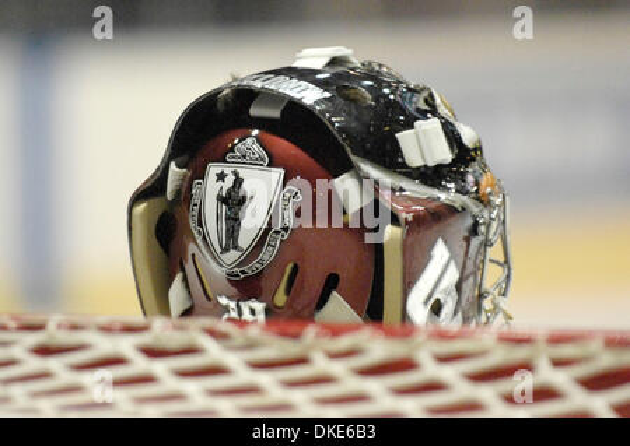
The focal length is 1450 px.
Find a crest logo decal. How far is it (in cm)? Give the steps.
Position in the image: (241, 209)
Opposite edges: (231, 277), (252, 136)
Apparent size = √((252 − 231)² + (277 − 136)²) = 143 px
True size ≈ 10.7 cm
Distance = focal length × true size ÷ apparent size = 1450 × 10.7 ÷ 143 = 108.5 cm
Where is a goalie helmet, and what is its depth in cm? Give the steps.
Position in the image: (322, 204)
Opposite edges: (132, 202), (504, 204)
Apparent size = √((504 − 132)² + (204 − 202)²) = 372 px
True size ≈ 28.0 cm
Distance = focal length × true size ÷ apparent size = 1450 × 28.0 ÷ 372 = 109.1 cm
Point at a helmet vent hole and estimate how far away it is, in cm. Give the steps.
Position in the image: (286, 285)
Opposite edges: (277, 306), (294, 263)
Apparent size = √((294 − 277)² + (306 − 263)²) = 46 px
True size ≈ 3.5 cm
Distance = focal length × true size ÷ apparent size = 1450 × 3.5 ÷ 46 = 110.3 cm
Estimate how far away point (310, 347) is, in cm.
80.8
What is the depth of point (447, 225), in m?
1.08
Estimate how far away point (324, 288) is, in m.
1.08
